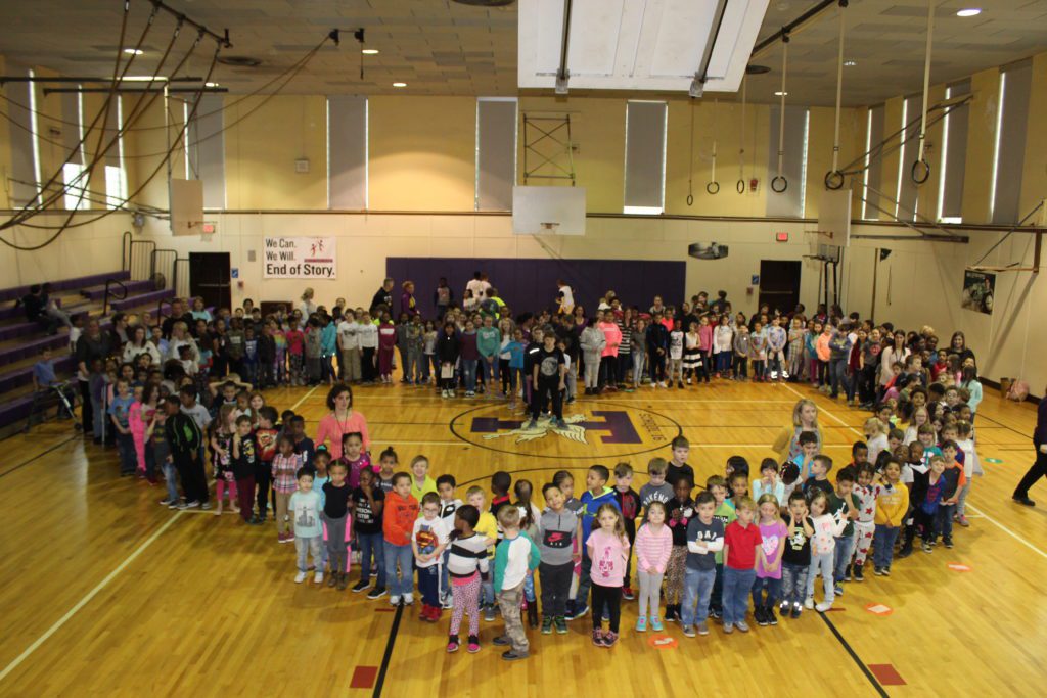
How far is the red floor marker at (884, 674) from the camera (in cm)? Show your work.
Opposite edges: (867, 666), (905, 683)
Physical size parallel to the image plane ≈ 31.6 cm
Apparent size = √((905 - 867)² + (683 - 666)²) = 42 px
Focal length ≈ 860 px
Depth = focal length · physical size / apparent size = 860 · 31.6 / 42 = 647.0 cm
